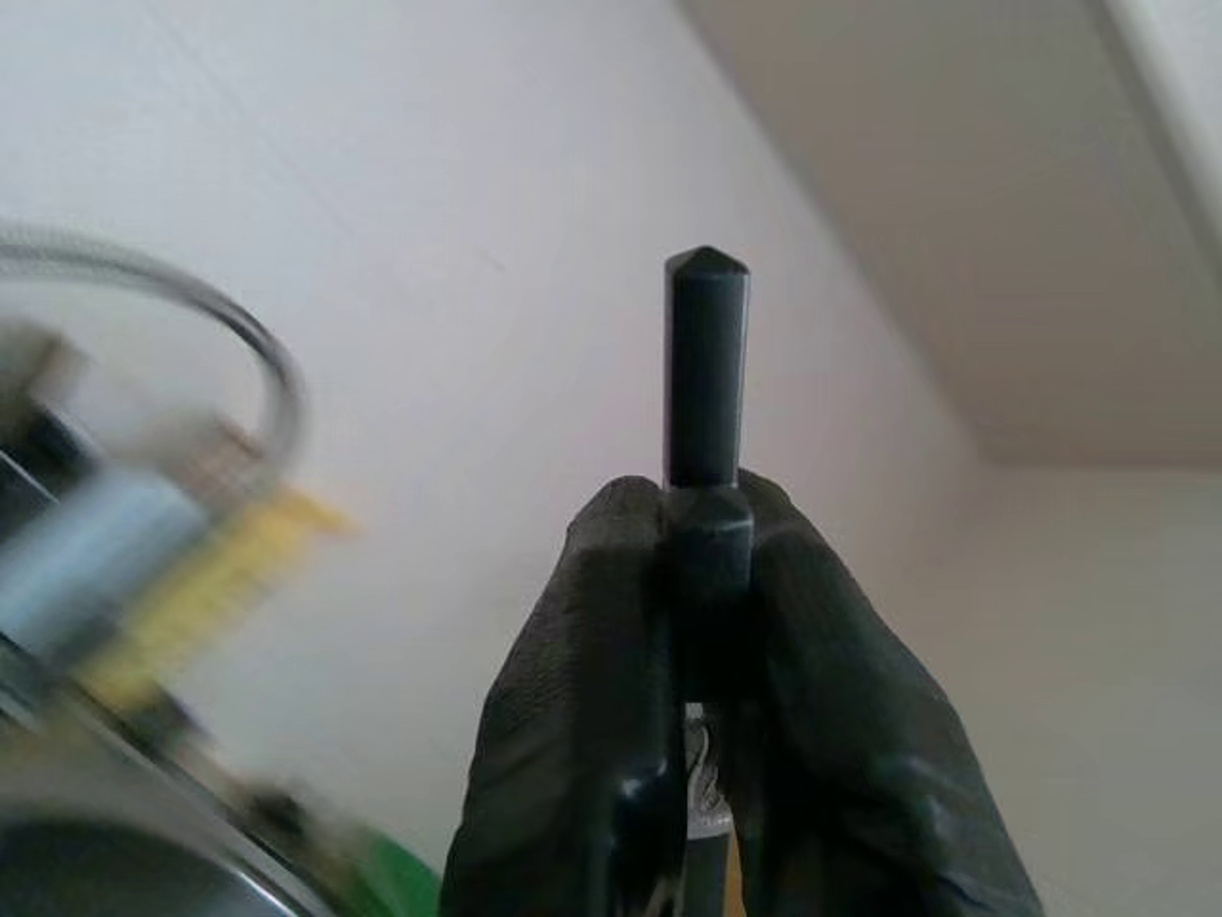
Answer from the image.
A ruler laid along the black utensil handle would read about 24 mm.
